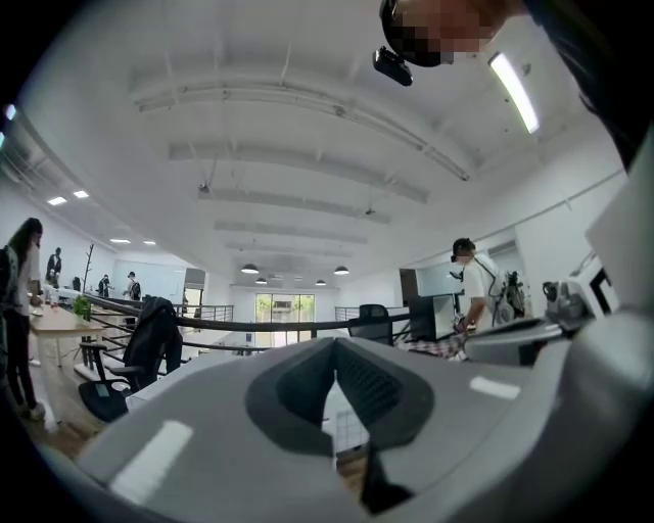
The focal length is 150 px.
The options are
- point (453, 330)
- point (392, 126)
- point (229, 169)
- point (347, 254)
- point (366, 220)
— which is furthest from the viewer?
point (347, 254)

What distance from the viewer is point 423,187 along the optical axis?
2895 millimetres

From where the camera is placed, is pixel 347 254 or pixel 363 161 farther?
pixel 347 254

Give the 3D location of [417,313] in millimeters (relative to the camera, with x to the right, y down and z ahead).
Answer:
(944, 560, 1488)

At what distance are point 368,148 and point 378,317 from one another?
8.234ft

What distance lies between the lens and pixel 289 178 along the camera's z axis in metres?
2.778

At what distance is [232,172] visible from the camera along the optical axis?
2.244 m

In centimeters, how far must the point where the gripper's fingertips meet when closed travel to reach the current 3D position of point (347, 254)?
567.6

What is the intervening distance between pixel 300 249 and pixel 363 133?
13.375 feet

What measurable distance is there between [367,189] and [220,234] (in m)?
4.308

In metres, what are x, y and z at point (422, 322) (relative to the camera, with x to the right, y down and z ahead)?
(0.968, 0.639, 1.411)

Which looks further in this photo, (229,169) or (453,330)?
(229,169)

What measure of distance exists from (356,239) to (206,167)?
14.339 feet

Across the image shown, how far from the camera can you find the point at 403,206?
353.5 centimetres

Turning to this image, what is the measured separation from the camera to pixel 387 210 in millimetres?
3751

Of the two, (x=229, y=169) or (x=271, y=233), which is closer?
(x=229, y=169)

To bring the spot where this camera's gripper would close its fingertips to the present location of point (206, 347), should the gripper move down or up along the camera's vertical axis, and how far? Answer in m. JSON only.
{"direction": "down", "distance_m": 0.700}

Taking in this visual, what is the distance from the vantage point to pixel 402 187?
297.3 centimetres

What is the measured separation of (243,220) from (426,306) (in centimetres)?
444.0

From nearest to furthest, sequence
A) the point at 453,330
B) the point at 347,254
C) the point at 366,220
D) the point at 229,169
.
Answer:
the point at 453,330, the point at 229,169, the point at 366,220, the point at 347,254

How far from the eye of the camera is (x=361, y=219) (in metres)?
4.077

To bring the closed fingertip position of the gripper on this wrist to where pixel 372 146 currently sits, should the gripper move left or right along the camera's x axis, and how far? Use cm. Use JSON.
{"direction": "right", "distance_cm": 67.9}

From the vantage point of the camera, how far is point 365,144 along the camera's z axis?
207.9cm

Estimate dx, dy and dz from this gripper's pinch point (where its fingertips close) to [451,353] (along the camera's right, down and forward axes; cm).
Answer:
(102.5, 73.8, 88.3)

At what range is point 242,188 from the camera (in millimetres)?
2806

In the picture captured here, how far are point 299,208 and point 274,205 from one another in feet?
2.055

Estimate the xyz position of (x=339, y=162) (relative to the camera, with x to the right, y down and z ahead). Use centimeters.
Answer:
(17.5, -177.2, 248.3)
